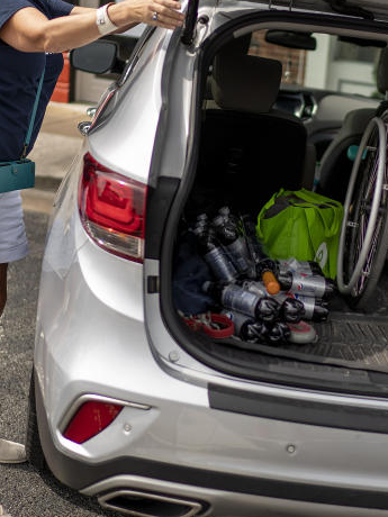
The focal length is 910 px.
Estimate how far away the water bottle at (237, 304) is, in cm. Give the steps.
Opposite edges: (205, 288), (279, 312)
Actual span ≈ 24.8 cm
Span in pixels = sqrt((279 - 205)^2 + (312 - 288)^2) = 78 px
Depth = focal length * actual span / span in pixels = 910 * 24.8 / 78 = 289.3 cm
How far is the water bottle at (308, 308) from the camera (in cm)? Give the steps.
Opposite edges: (293, 296), (327, 317)
Actual span ≈ 13.6 cm
Span in pixels = sqrt((327 - 293)^2 + (317 - 296)^2) = 40 px
Depth = focal length * actual span / span in pixels = 910 * 13.6 / 40 = 309.4 cm
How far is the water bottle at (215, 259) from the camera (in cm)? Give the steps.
Opposite edges: (201, 232), (232, 283)
Actual span ≈ 20.6 cm
Span in pixels = sqrt((232 - 201)^2 + (283 - 232)^2) = 60 px
Depth = focal length * actual span / span in pixels = 910 * 20.6 / 60 = 312.4 cm
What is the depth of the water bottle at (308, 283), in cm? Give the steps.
Opposite edges: (278, 279), (332, 289)
Actual span ≈ 19.5 cm
Span in pixels = sqrt((332 - 278)^2 + (289 - 279)^2) = 55 px
Depth = focal length * actual span / span in pixels = 910 * 19.5 / 55 = 322.6 cm
